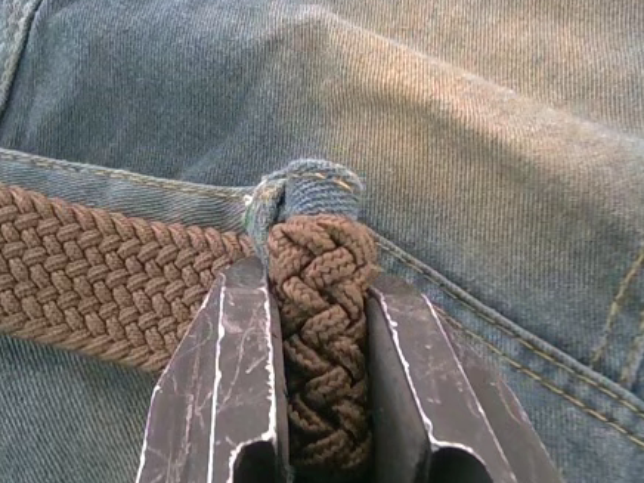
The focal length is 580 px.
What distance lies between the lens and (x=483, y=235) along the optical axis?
11.9 cm

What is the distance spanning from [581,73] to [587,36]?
0.013m

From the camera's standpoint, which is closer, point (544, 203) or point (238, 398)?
point (238, 398)

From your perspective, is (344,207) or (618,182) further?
(618,182)

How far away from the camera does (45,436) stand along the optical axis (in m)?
0.108

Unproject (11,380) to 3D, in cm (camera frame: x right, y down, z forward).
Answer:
(-6.2, 2.8, 11.2)

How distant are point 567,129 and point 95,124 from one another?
4.26 inches

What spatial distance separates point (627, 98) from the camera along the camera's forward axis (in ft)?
0.449

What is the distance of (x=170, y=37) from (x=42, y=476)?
0.106 m

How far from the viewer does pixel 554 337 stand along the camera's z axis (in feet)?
0.366

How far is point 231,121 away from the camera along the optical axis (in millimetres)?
135

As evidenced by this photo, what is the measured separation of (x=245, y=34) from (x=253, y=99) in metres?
0.022

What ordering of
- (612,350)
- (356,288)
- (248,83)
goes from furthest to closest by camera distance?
(248,83)
(612,350)
(356,288)

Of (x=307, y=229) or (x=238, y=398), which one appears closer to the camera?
(x=238, y=398)

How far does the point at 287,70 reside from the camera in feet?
0.461

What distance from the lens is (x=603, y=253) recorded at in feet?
0.381

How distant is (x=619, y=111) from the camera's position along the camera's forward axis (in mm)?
135

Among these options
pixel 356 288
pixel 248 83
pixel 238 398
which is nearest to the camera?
pixel 238 398

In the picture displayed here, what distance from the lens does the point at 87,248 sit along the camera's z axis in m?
0.105

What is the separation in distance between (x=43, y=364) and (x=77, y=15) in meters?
0.096

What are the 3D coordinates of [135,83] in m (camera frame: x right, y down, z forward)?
(-0.047, -0.040, 0.140)

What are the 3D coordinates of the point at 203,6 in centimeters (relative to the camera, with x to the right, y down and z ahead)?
(-3.2, -6.3, 15.1)
